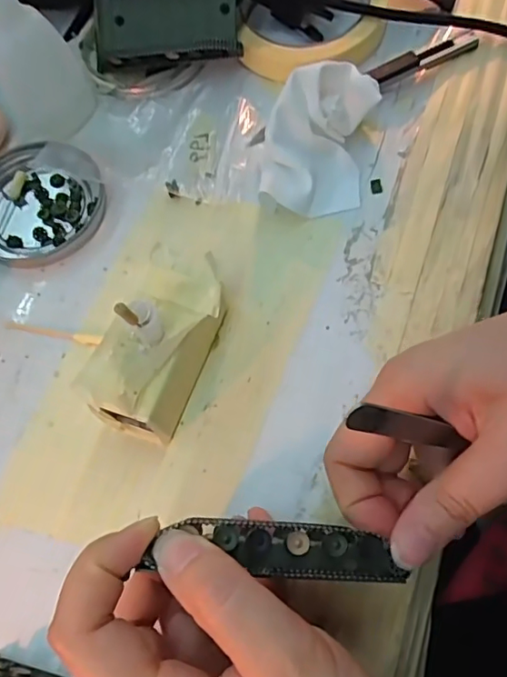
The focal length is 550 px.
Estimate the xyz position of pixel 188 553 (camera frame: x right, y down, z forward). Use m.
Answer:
(-0.020, 0.067, 0.165)

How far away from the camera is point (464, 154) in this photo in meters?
0.300

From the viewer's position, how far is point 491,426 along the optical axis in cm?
17.3

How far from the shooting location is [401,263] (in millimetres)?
281

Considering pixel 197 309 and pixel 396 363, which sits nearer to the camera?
pixel 396 363

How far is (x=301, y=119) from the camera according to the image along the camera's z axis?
0.305 meters

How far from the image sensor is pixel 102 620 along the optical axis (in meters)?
0.156

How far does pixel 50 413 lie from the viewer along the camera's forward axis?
275 millimetres

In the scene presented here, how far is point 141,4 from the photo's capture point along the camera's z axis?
1.148 ft

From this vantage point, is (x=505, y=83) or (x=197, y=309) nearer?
(x=197, y=309)

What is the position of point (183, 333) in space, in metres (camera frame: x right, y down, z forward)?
(-0.031, -0.001, 0.246)

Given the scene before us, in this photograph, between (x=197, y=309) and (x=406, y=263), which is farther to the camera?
(x=406, y=263)

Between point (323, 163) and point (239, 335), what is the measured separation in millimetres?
108

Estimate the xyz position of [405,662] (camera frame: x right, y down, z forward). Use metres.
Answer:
(0.061, 0.131, 0.202)

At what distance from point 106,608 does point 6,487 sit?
0.412 ft

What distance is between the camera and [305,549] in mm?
178

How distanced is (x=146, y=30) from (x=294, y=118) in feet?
0.372

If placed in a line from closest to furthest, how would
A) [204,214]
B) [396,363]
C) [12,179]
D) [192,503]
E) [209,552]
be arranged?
[209,552]
[396,363]
[192,503]
[204,214]
[12,179]

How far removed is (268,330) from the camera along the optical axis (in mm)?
277

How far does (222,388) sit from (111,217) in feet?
0.393

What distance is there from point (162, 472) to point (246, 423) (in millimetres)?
45

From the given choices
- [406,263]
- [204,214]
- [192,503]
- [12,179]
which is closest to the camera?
[192,503]

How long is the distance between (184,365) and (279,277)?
0.245 ft
